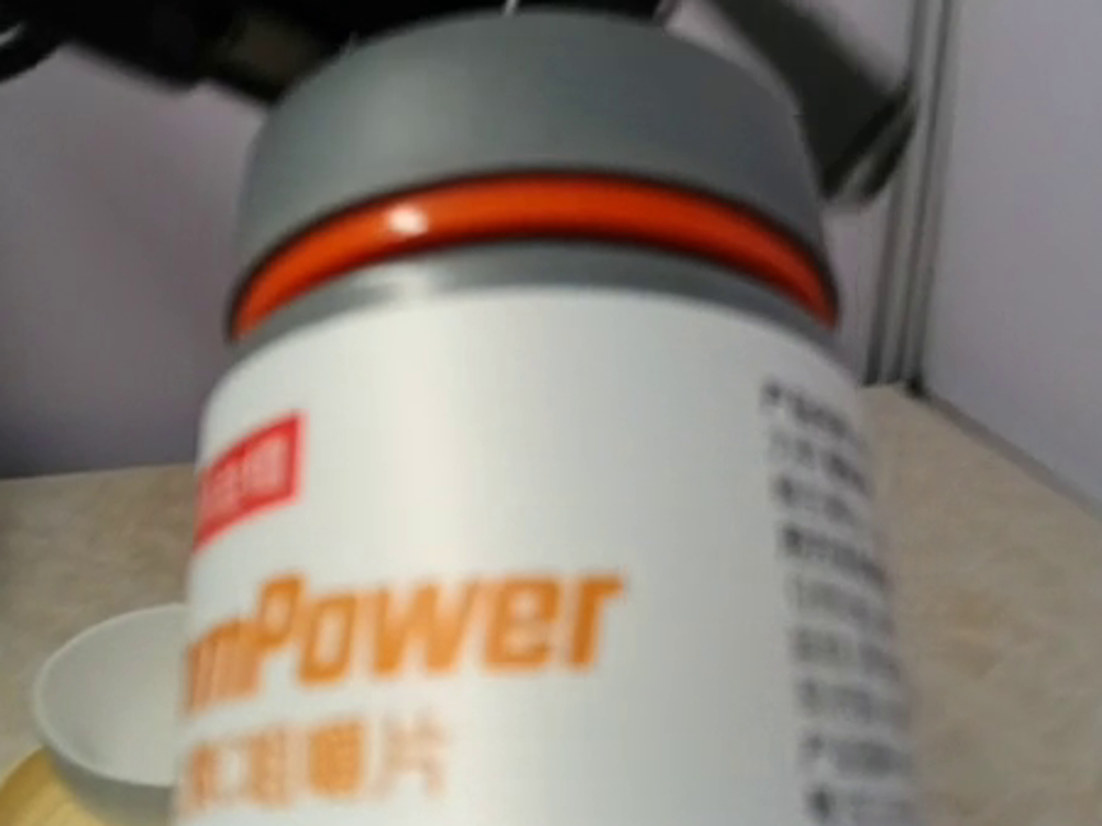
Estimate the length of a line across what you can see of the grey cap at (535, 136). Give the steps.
Physical size ≈ 4.3 cm
Edges: (255, 147), (797, 127)
Size in pixels = √((797 - 255)² + (147 - 127)²) = 542 px
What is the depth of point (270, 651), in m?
0.07
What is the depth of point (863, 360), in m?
1.03
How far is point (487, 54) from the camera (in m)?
0.09
